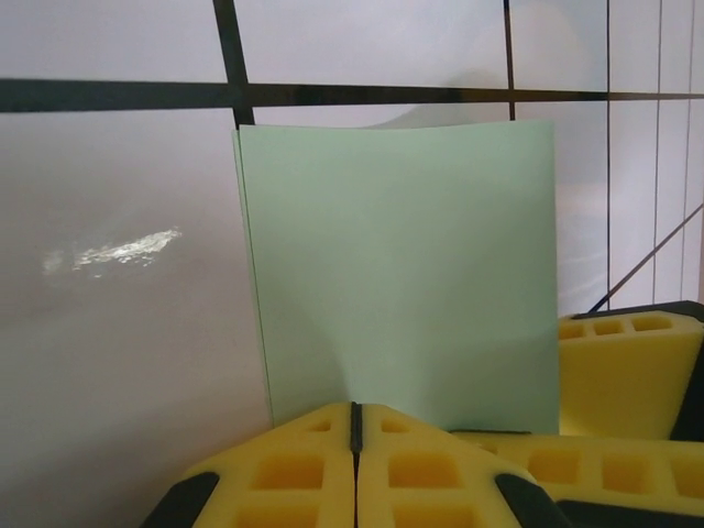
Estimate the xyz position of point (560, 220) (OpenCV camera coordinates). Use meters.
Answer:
(0.085, -0.019, 0.176)

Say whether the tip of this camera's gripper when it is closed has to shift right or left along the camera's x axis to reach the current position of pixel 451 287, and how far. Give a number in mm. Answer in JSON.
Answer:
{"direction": "right", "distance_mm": 25}

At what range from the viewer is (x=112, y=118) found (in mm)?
61

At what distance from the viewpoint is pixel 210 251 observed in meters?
0.07

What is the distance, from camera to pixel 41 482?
5.8 cm

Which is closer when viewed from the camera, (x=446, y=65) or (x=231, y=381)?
(x=231, y=381)

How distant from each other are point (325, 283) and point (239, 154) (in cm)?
3.1

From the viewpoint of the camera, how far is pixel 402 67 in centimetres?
10.2

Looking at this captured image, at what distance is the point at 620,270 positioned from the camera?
0.795 feet

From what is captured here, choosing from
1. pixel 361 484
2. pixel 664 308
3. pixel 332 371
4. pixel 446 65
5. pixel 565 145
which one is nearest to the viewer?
pixel 361 484

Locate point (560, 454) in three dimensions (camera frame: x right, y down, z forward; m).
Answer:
(0.043, 0.039, 0.089)

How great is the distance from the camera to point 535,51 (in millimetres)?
149

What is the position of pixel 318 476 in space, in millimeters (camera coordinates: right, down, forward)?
(-5, 35, 72)

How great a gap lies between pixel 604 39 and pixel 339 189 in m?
0.18

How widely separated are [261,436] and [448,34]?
0.351ft

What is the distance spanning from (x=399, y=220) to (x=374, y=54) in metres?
0.04

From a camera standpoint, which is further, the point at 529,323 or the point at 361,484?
the point at 529,323

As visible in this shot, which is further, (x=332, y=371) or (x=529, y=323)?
(x=529, y=323)

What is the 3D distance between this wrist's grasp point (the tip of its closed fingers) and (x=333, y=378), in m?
0.01

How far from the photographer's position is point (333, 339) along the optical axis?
0.09m

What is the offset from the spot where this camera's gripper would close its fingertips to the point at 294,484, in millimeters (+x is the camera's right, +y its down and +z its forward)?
(-11, 2, -21)

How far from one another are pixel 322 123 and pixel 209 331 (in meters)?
0.05

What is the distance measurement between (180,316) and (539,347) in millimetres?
101

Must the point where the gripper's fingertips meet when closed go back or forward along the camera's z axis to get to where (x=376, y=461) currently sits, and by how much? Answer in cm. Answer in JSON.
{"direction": "back", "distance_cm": 2.6}

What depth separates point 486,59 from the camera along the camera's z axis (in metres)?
0.13

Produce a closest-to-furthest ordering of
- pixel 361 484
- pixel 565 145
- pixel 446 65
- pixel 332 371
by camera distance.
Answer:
pixel 361 484
pixel 332 371
pixel 446 65
pixel 565 145

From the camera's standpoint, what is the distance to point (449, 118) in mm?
117
